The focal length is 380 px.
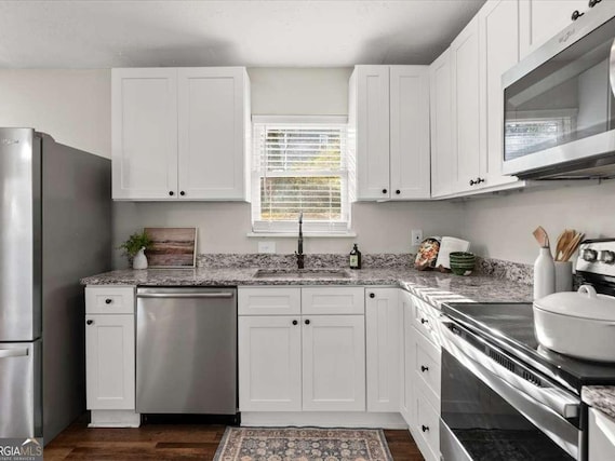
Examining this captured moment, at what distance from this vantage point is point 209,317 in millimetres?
2279

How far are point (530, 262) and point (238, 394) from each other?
182 cm

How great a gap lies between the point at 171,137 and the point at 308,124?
102 centimetres

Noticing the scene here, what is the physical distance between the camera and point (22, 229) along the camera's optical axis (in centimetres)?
206

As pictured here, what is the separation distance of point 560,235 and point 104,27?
2.78 m

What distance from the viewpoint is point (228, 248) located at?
9.67 ft

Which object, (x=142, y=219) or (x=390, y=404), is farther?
(x=142, y=219)

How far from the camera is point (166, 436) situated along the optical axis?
2.25 meters

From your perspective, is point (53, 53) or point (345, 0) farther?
point (53, 53)

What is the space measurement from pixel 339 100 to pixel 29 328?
2.46 metres

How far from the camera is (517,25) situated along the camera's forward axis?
5.05ft

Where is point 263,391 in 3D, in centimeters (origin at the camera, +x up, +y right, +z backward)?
(-96, -26, -227)

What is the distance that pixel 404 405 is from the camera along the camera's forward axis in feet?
7.13

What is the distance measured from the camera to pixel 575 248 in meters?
1.53

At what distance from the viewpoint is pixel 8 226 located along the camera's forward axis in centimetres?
206

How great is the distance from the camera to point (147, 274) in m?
2.57

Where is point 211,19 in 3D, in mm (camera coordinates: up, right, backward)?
(1239, -563, -2249)

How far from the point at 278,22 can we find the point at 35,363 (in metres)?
2.36

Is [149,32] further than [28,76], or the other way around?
[28,76]

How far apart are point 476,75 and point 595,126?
1044mm

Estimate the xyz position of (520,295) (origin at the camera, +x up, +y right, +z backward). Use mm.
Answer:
(-290, 955, -1668)
